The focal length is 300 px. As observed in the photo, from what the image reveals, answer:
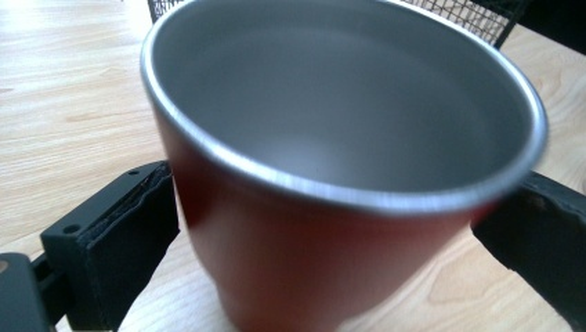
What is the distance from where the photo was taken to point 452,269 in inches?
7.19

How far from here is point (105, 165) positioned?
20.1cm

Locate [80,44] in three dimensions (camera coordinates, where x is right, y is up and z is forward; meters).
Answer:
(-0.211, 0.121, 0.296)

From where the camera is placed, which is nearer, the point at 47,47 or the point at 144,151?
the point at 144,151

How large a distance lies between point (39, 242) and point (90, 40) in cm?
23.0

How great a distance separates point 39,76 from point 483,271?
1.218 feet

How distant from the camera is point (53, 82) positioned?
0.253 metres

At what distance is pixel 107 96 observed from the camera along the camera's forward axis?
0.819 feet

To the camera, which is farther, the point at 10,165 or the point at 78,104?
the point at 78,104

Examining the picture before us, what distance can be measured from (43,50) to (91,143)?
14.7 cm

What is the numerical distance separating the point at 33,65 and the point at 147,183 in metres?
0.289

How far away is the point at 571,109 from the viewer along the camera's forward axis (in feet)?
1.107

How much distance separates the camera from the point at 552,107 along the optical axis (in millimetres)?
337

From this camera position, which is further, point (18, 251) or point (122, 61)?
point (122, 61)

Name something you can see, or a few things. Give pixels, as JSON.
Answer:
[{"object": "red cup", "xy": [331, 208]}]

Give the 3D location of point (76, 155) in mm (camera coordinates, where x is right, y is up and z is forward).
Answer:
(-149, 7, 204)

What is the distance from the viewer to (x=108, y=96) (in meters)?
0.250

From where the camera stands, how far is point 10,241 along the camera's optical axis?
6.33 inches
